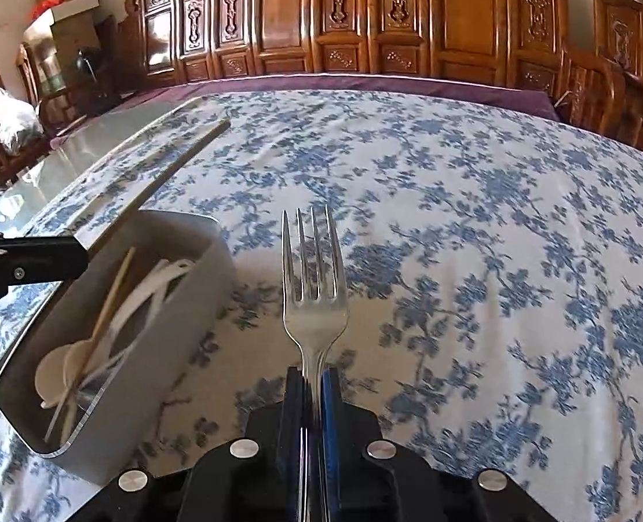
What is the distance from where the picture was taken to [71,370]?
0.653 ft

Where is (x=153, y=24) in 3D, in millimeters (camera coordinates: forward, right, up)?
(1385, -836, 1243)

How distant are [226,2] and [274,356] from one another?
1.599 m

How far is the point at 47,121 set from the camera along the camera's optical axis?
1295mm

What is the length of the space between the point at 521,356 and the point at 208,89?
4.735ft

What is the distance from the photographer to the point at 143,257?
305mm

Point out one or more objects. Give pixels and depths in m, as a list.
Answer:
- pale chopstick (114,296): 0.259 m

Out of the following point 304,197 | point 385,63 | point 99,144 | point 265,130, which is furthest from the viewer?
point 385,63

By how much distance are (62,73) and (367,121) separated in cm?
185.0

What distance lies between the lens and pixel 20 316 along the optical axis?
0.285m

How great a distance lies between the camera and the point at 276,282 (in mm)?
280

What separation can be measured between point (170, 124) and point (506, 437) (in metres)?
0.708

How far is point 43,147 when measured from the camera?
1.374m

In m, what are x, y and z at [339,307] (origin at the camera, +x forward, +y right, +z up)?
(0.143, 0.007, -0.019)

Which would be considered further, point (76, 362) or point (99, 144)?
point (99, 144)

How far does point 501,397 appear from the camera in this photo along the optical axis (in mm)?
189

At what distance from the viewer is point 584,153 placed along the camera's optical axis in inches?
16.44

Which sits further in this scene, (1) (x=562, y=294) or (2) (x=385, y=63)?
(2) (x=385, y=63)
